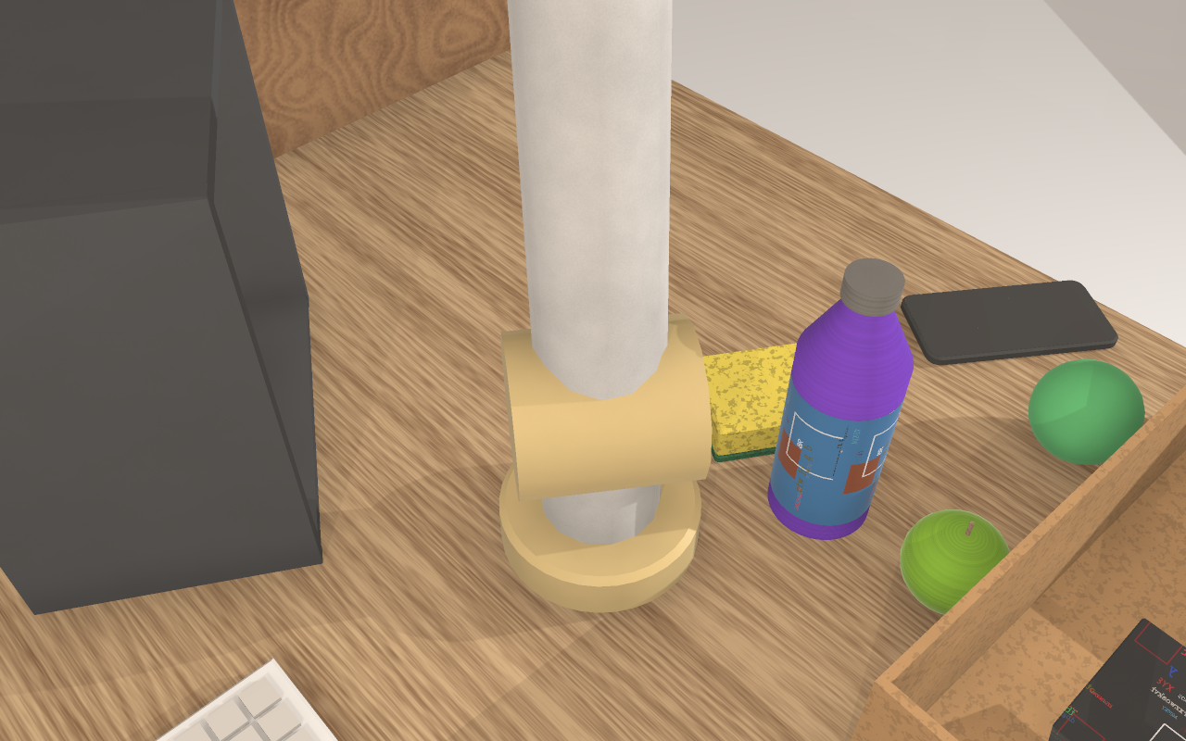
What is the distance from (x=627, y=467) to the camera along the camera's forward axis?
1.744ft

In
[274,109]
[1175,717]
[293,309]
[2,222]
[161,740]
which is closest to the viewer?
[2,222]

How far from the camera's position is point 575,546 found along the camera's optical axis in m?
0.59

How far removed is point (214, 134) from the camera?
48.4 centimetres

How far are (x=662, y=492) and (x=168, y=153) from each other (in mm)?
323

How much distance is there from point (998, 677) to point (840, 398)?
0.18 m

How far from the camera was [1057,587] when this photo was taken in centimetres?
61.4

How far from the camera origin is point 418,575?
62.2 centimetres

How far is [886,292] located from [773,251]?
0.31 m

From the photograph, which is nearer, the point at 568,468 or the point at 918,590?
the point at 568,468

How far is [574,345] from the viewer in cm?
50.3

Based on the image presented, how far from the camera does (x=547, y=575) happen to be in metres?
0.59

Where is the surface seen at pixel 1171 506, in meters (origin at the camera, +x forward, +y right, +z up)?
(0.655, 0.358, -0.084)

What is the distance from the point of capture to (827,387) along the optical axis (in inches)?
21.77

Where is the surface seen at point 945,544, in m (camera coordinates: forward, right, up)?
(0.575, 0.191, -0.094)

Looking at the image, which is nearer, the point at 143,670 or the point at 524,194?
the point at 524,194

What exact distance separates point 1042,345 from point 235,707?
1.876 feet
